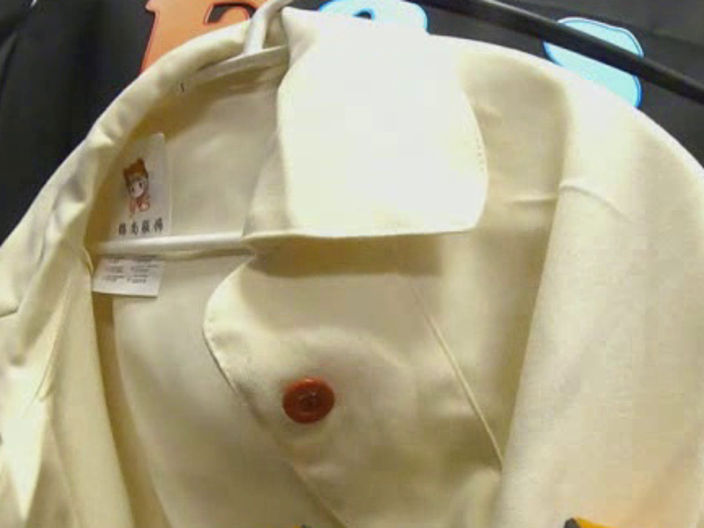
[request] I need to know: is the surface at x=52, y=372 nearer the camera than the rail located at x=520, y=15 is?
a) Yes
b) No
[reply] a)
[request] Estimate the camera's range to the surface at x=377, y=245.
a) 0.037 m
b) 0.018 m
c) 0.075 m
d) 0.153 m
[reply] d)
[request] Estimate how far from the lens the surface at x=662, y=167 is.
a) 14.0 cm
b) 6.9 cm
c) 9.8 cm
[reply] a)
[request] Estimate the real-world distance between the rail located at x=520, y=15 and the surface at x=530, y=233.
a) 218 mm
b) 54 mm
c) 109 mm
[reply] a)
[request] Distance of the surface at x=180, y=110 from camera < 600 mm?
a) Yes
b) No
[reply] a)
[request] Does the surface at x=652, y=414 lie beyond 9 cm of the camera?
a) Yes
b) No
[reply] a)
